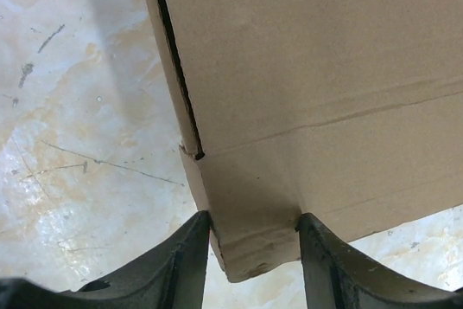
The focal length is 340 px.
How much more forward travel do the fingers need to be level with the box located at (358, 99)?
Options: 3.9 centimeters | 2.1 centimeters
3.9 centimeters
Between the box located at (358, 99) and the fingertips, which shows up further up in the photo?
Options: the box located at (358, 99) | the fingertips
the box located at (358, 99)
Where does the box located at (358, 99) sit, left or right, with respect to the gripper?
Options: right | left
right
